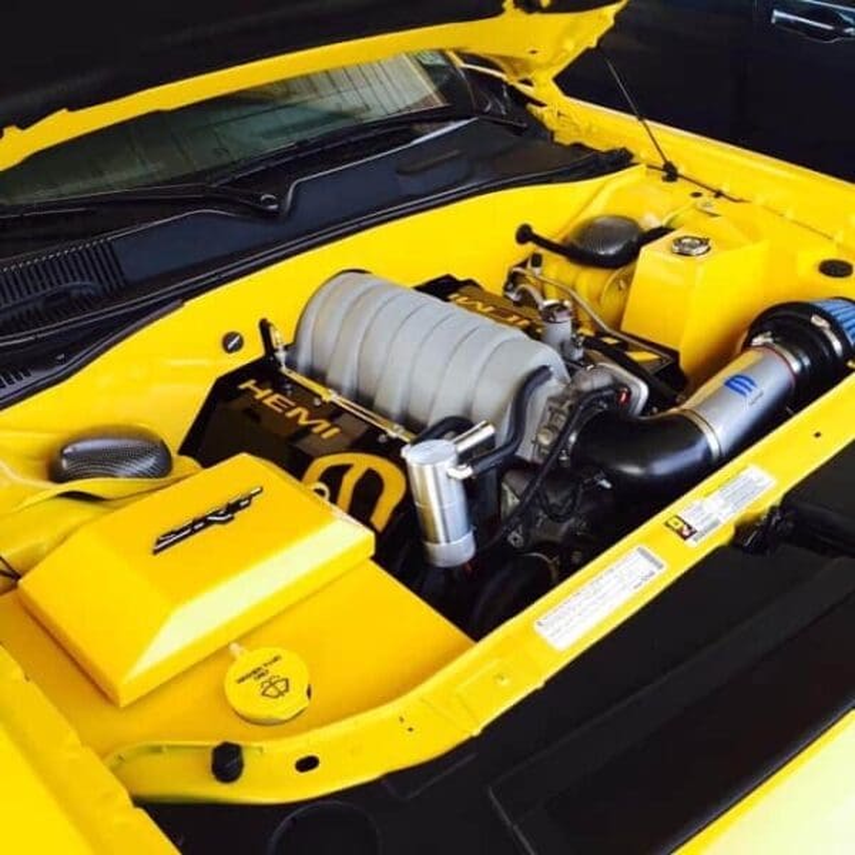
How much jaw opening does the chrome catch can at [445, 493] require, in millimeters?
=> Approximately 59 millimeters.
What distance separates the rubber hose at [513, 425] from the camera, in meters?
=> Approximately 2.160 meters.
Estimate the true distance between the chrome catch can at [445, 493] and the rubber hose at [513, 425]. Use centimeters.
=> Approximately 15.9 centimeters.
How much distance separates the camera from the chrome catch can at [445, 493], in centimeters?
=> Approximately 204.7 centimeters.
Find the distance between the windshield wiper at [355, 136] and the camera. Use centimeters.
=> Approximately 267.5 centimeters.
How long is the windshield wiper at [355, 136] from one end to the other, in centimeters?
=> Approximately 47.0 centimeters.
